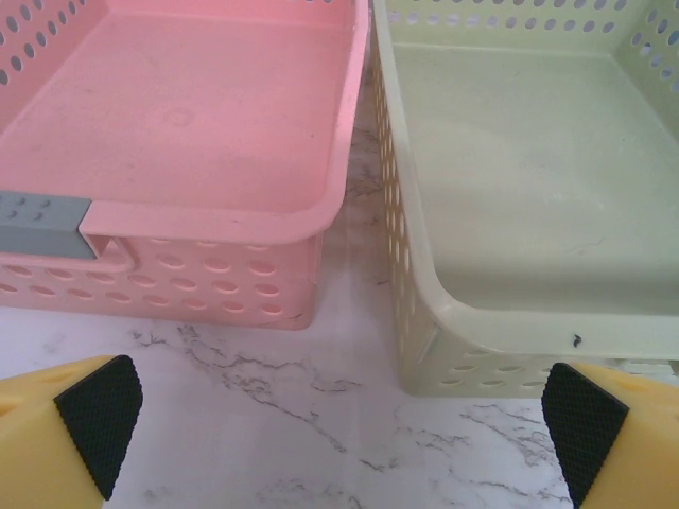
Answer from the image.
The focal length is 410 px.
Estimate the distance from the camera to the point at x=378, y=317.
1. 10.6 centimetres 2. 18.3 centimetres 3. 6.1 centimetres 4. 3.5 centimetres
2. 18.3 centimetres
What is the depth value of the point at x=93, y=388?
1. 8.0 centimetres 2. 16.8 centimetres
1. 8.0 centimetres
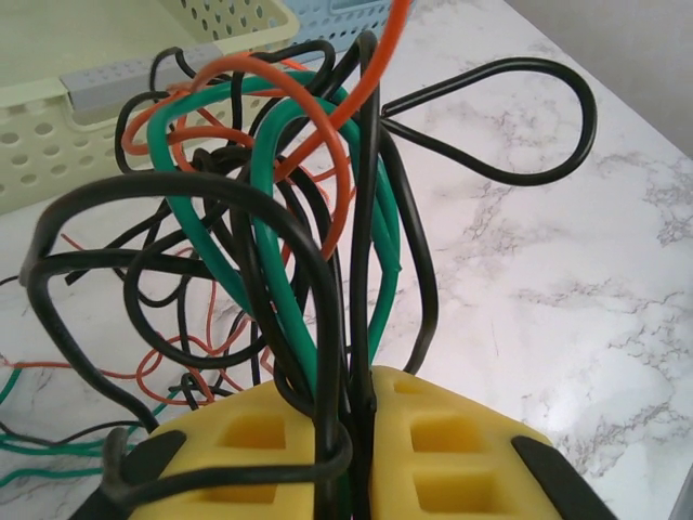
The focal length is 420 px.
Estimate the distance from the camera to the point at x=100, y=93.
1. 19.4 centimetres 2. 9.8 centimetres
1. 19.4 centimetres
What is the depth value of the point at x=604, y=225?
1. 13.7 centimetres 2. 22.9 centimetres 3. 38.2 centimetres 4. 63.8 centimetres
3. 38.2 centimetres
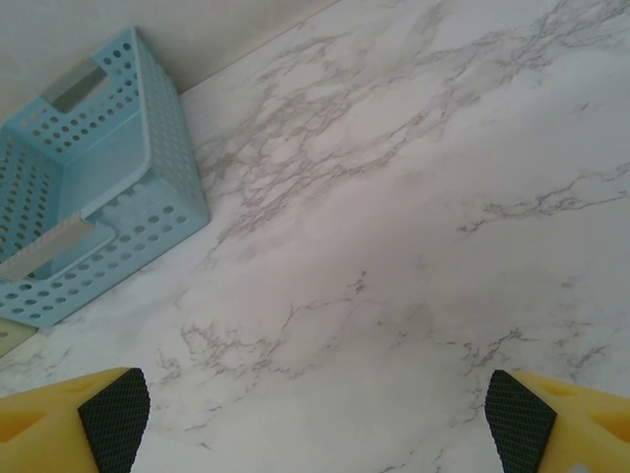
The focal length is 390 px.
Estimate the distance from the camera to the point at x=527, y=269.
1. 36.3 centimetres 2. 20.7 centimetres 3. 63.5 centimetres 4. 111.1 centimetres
2. 20.7 centimetres
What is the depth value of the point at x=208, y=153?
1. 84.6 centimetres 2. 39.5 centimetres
2. 39.5 centimetres
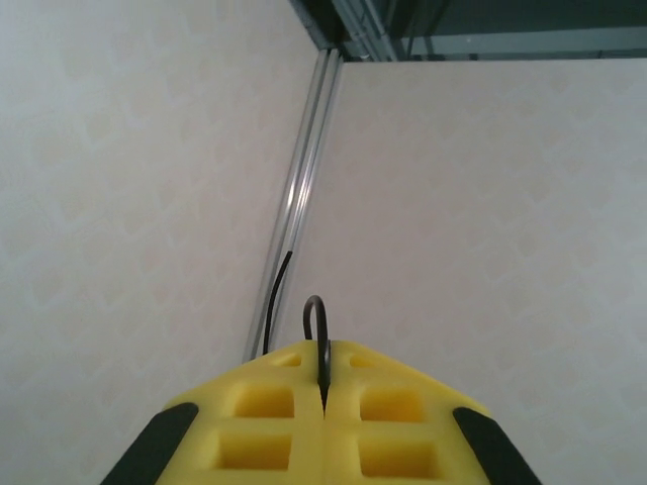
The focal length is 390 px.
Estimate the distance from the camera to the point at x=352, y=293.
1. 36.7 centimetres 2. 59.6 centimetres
2. 59.6 centimetres
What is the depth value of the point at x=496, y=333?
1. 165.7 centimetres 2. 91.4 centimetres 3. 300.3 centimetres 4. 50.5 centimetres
4. 50.5 centimetres
